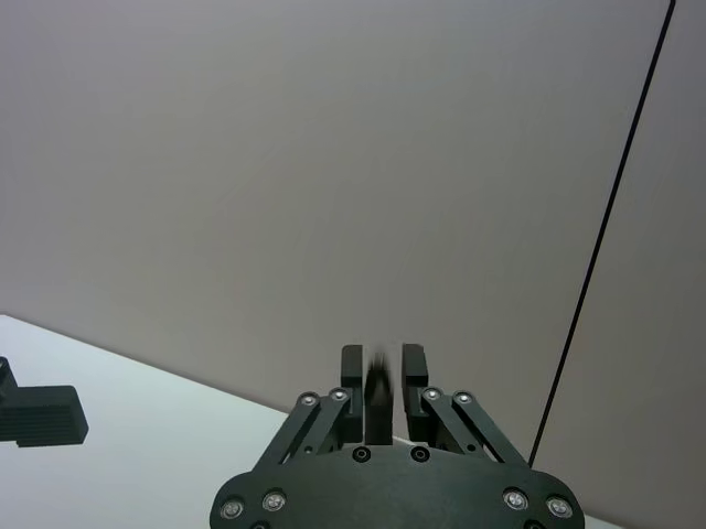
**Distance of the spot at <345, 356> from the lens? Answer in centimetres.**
15.6 cm

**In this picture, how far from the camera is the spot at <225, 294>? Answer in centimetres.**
47.3 cm

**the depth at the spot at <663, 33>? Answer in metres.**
0.338 m

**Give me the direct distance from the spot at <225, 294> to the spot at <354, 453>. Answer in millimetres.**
380 mm

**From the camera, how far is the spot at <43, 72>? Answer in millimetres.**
488 mm

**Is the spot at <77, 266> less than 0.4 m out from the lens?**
no

